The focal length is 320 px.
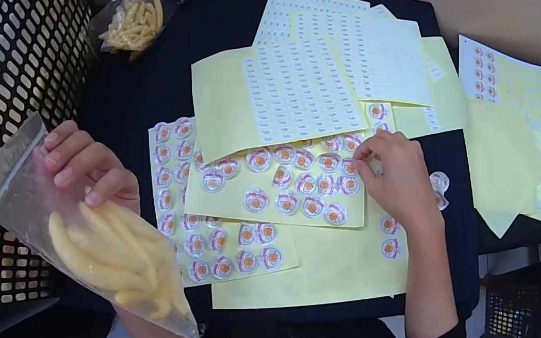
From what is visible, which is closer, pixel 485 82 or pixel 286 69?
pixel 286 69

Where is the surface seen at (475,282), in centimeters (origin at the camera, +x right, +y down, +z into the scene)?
(27.0, 15.6, 34.3)

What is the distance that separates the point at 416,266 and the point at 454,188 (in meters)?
0.147

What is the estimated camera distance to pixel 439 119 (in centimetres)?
40.1

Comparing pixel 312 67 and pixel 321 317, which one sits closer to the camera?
pixel 321 317

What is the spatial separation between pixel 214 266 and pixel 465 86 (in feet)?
1.731

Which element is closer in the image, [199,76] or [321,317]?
[321,317]

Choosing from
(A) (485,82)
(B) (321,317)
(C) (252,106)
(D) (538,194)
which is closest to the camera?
(B) (321,317)

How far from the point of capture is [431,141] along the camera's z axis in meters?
0.401

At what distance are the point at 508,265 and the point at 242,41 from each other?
5.108ft

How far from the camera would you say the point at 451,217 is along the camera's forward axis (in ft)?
1.174

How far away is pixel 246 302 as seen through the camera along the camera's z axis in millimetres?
334

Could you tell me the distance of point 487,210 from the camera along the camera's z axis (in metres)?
0.432

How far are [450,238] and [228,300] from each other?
284mm

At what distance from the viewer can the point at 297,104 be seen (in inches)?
15.51

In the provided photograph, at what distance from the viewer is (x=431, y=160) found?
15.42 inches

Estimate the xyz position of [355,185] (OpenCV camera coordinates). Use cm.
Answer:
(10.1, 2.0, 37.1)

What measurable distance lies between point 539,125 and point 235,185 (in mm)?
592

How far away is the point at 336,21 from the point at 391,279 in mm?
382

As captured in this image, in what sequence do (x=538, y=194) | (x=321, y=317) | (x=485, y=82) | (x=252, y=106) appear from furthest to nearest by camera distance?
(x=485, y=82) → (x=538, y=194) → (x=252, y=106) → (x=321, y=317)

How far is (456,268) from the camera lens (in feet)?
1.104

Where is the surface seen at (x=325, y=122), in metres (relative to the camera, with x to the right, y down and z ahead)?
(0.068, -0.058, 0.386)

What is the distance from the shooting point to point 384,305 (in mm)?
336
